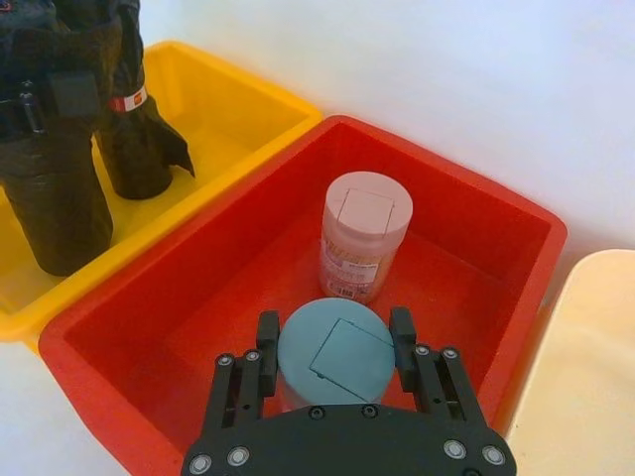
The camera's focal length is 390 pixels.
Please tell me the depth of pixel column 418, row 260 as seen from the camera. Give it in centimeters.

From the lens, pixel column 418, row 260 is about 29.0 cm away.

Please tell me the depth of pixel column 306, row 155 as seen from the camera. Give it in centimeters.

From the lens, pixel column 306, row 155 is about 27.2 cm away.

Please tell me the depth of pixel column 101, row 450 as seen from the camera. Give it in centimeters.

From the lens, pixel column 101, row 450 is about 20.4 cm away.

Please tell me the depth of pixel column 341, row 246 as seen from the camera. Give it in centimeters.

From the lens, pixel column 341, row 246 is about 21.8 cm away.

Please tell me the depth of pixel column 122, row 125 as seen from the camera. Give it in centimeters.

From the lens, pixel column 122, row 125 is about 25.9 cm away.

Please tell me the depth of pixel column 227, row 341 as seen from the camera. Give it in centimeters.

From the lens, pixel column 227, row 341 is about 24.4 cm away.

